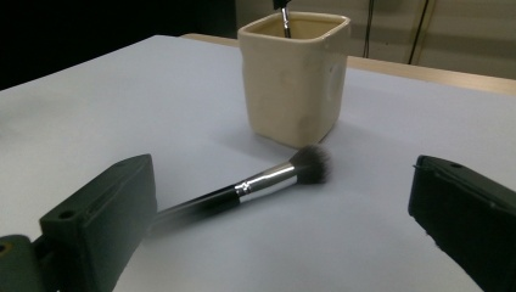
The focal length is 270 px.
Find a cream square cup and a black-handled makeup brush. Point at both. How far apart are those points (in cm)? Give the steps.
Cream square cup: at (292, 67), depth: about 20.7 cm
Black-handled makeup brush: at (306, 170), depth: about 21.8 cm
Offset across the image: about 8.3 cm
Depth offset = 21.8 - 20.7 = 1.1 cm
Straight-line distance = sqrt(offset across the image^2 + depth offset^2) = sqrt(8.3^2 + 1.1^2) = 8.4 cm
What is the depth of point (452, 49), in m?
1.196
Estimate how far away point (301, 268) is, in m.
0.172
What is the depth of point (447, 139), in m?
0.259
